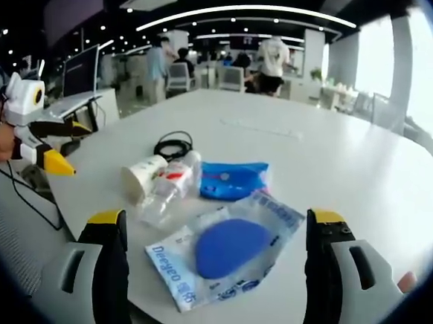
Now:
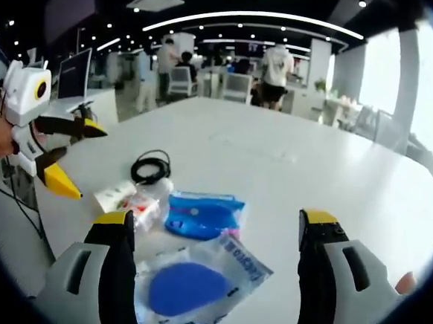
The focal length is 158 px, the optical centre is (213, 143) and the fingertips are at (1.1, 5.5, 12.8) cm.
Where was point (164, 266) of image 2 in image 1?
[206, 227]
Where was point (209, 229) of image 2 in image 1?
[241, 190]
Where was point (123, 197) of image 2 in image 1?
[157, 168]
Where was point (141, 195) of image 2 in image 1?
[176, 164]
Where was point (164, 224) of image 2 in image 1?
[199, 190]
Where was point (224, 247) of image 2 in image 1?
[258, 202]
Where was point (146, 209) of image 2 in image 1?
[182, 176]
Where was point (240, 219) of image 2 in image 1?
[266, 178]
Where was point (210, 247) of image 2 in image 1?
[245, 204]
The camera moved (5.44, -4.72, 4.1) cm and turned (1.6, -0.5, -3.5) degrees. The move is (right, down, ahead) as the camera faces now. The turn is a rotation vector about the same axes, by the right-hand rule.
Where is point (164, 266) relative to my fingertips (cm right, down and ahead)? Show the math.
Same point in image 1: (206, 227)
Lens distortion: too large to triangulate
Depth ≈ 16.7 cm
Right of the camera ≈ -7.1 cm
Down from the camera ≈ 17.7 cm
From the fingertips = (right, down, depth) − fingertips = (-7.1, 17.7, 16.7) − (1.1, 5.5, 12.8) = (-8.2, 12.2, 3.9) cm
If I closed now, would that point be between the fingertips? no
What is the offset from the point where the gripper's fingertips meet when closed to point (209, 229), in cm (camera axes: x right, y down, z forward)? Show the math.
Same point in image 1: (241, 190)
Lens distortion: too large to triangulate
Depth ≈ 23.6 cm
Right of the camera ≈ -0.7 cm
Down from the camera ≈ 14.5 cm
From the fingertips = (right, down, depth) − fingertips = (-0.7, 14.5, 23.6) − (1.1, 5.5, 12.8) = (-1.8, 9.0, 10.8) cm
If I closed now, would that point be between the fingertips? no
